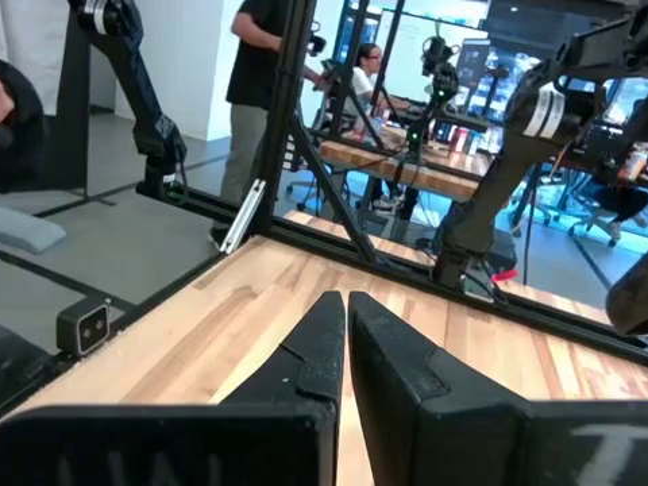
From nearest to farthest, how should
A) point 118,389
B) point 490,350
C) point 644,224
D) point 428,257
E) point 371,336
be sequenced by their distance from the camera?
point 371,336
point 118,389
point 490,350
point 428,257
point 644,224

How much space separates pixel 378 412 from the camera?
0.254ft

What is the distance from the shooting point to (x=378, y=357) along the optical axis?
7.6 centimetres

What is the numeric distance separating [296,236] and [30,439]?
80.9 cm

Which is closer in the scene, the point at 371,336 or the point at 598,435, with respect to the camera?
the point at 598,435

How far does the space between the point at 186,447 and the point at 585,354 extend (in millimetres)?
817

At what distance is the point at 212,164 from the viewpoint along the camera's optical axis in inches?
152.04

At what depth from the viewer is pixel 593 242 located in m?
4.285

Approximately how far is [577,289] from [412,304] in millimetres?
2969

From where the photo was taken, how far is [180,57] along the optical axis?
389.2 centimetres

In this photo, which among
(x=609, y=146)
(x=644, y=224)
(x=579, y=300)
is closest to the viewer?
(x=579, y=300)

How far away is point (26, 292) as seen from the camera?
1.799 m

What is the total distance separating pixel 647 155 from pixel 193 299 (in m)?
4.423

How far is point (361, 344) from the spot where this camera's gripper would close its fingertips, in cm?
2.2

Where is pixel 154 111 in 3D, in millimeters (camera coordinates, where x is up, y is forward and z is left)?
(231, 767, 298)

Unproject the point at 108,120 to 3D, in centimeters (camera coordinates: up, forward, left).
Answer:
(127.2, 452.5, 224.2)

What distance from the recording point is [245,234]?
32.26 inches

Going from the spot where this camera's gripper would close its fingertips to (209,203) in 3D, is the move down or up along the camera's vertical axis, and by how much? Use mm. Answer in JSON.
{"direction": "up", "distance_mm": 99}

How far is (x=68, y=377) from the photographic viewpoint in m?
0.430

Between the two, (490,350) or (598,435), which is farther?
(490,350)

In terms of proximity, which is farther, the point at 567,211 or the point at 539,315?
the point at 567,211

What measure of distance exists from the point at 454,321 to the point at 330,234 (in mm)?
295

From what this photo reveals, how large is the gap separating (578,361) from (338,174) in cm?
133.9

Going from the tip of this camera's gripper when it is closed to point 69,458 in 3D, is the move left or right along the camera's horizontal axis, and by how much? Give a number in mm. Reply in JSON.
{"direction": "left", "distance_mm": 28}

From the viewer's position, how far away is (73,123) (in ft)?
8.804

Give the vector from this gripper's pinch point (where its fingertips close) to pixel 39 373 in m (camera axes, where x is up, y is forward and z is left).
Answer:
(-0.109, 0.311, 0.284)

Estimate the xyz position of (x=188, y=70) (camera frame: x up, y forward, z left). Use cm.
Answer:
(154.9, 393.3, 122.1)
